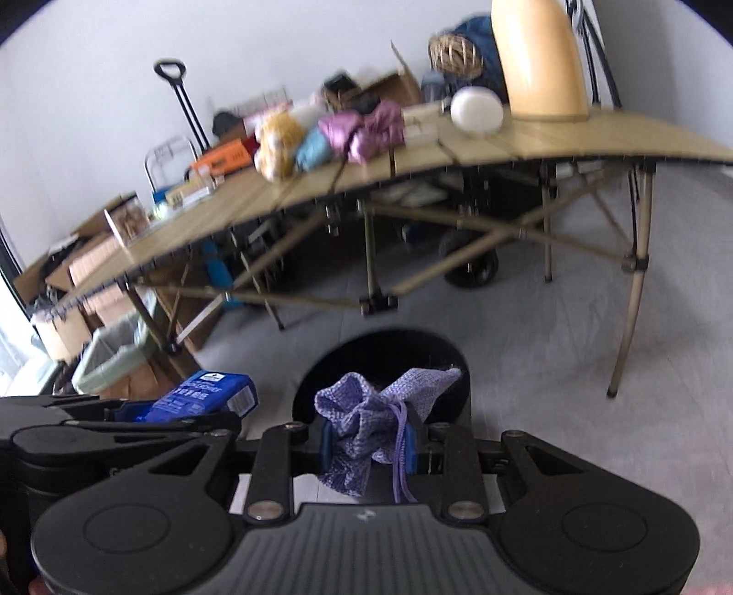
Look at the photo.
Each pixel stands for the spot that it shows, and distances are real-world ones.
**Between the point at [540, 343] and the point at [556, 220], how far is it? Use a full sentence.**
The point at [556, 220] and the point at [540, 343] are 0.691m apart.

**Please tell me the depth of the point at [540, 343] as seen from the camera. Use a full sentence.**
The distance from the camera to the point at [540, 343] is 0.725m.

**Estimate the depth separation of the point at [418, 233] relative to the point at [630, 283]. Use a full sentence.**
The offset in depth of the point at [418, 233] relative to the point at [630, 283] is 0.478m.

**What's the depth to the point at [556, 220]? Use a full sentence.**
Looking through the camera, the point at [556, 220] is about 1.131m away.

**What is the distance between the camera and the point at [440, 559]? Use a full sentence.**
As far as I can tell, the point at [440, 559] is 0.044m from the camera.

